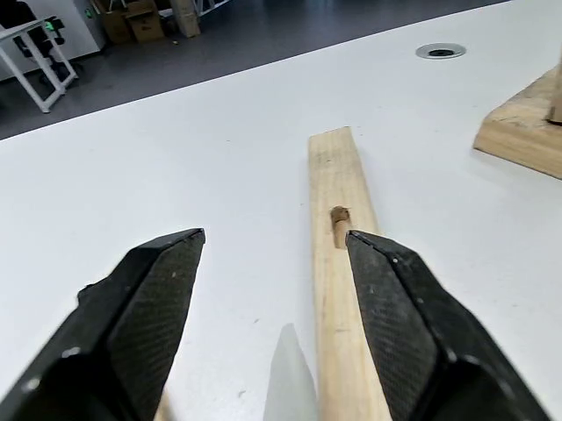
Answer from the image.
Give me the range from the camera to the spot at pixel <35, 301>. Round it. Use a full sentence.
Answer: The spot at pixel <35, 301> sits 18 cm from the camera.
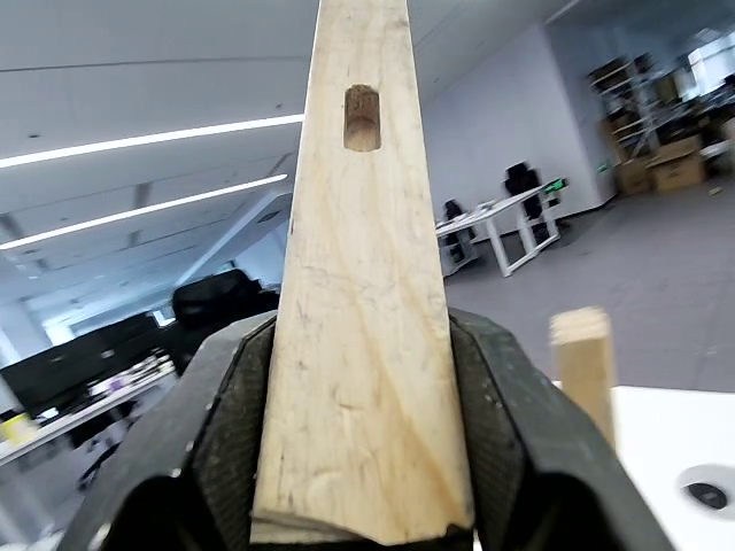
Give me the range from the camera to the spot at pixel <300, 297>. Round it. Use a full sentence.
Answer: The spot at pixel <300, 297> sits 8 cm from the camera.
